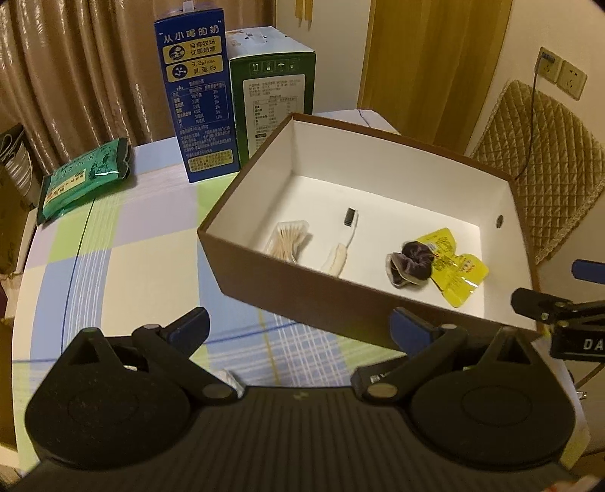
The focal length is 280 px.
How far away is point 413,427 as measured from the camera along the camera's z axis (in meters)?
0.046

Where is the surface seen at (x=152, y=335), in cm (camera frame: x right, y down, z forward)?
(-5.1, 3.2, 8.4)

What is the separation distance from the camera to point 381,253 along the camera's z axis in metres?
0.370

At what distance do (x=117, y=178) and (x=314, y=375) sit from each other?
1.439ft

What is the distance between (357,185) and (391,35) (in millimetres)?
395

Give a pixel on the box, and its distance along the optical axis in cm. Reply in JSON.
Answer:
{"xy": [302, 292], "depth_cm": 24.7}

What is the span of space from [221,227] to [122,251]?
0.204 meters

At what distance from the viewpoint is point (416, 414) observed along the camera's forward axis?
0.159 feet

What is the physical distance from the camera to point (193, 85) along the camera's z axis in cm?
32.2

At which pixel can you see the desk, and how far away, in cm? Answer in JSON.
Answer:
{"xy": [132, 265], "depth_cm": 34.6}

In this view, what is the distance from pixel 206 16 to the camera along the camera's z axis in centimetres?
25.1

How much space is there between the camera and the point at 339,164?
1.378ft

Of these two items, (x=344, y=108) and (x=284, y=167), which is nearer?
(x=284, y=167)

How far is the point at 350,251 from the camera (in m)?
0.371

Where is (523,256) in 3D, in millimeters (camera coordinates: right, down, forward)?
(258, 17, 249)

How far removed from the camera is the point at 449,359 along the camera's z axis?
0.073 m

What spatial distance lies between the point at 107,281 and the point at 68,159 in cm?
132.9

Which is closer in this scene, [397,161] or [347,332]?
[347,332]

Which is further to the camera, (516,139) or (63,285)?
(516,139)
